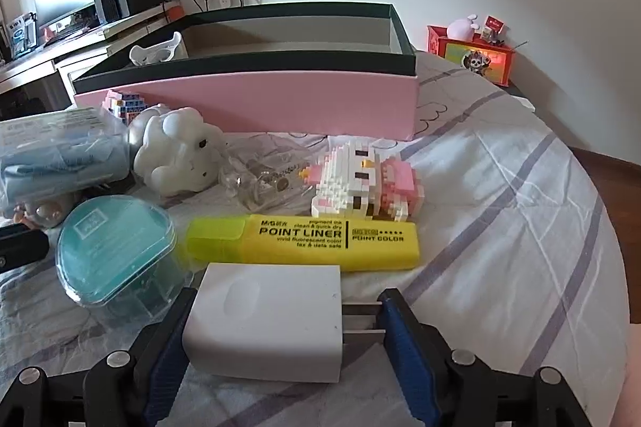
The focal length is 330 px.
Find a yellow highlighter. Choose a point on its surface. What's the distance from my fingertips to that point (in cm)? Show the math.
Where the fingertips would meet: pixel (290, 303), depth ≈ 12.9 cm
Yellow highlighter: pixel (348, 243), depth ≈ 13.1 cm
Ahead = object depth − fingertip depth = 13.1 − 12.9 = 0.2 cm
Right of the fingertips ≈ 2.4 cm
Down from the fingertips ≈ -2.4 cm
Straight-line distance = √(ahead² + right² + down²) = √(0.2² + 2.4² + (-2.4)²) = 3.4 cm
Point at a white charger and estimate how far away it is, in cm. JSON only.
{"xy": [274, 322], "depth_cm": 9.4}
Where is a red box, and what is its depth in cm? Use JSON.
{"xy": [484, 58], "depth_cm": 96.5}
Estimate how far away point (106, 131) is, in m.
0.165
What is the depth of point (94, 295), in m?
0.100
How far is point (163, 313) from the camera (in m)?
0.123
